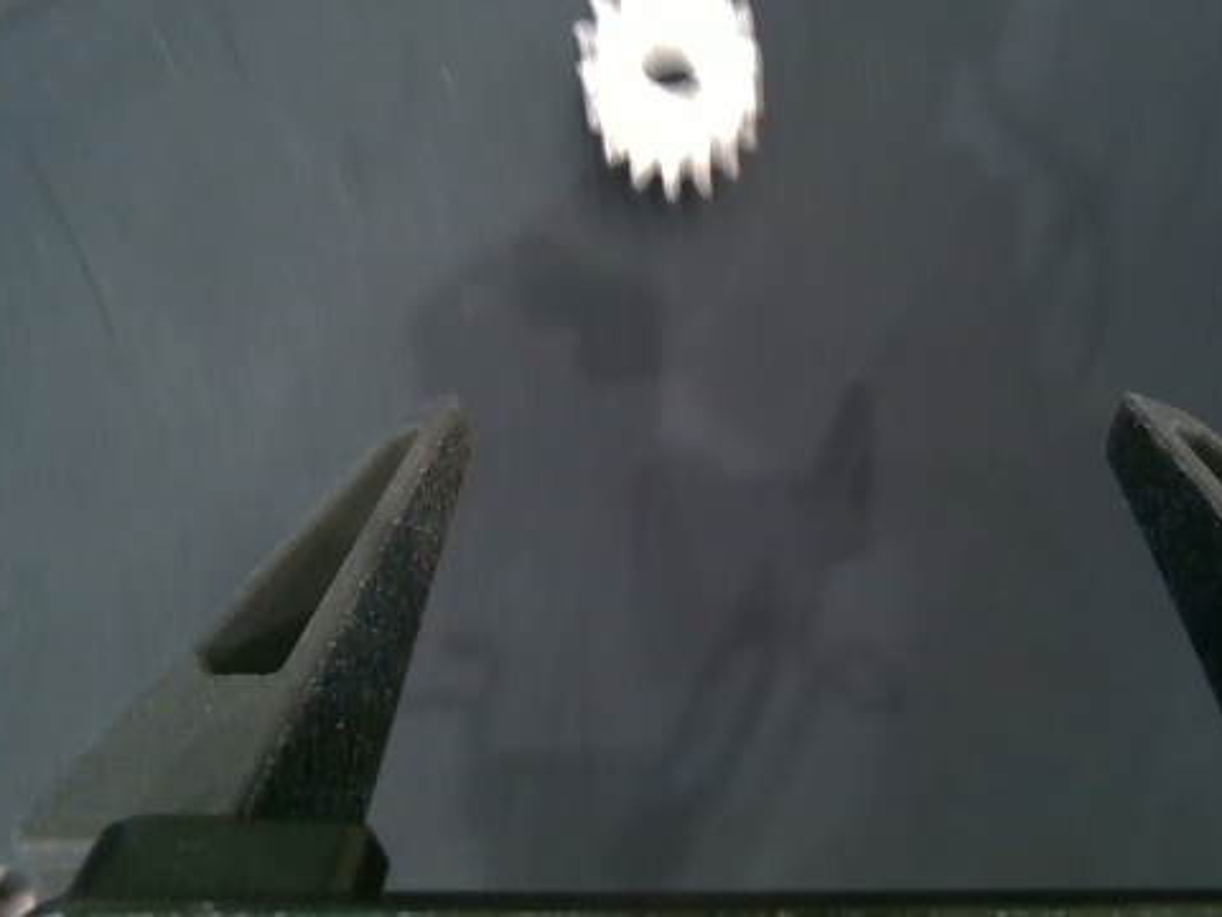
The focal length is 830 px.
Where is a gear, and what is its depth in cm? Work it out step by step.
Pixel: (665, 49)
Opposite edges: (586, 100), (762, 100)
Apparent span = 762 - 586 = 176 px
True span ≈ 4.3 cm
Depth = focal length · true span / apparent span = 830 · 4.3 / 176 = 20.3 cm
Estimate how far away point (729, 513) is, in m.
0.237
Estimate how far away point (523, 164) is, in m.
0.208
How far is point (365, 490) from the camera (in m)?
0.100
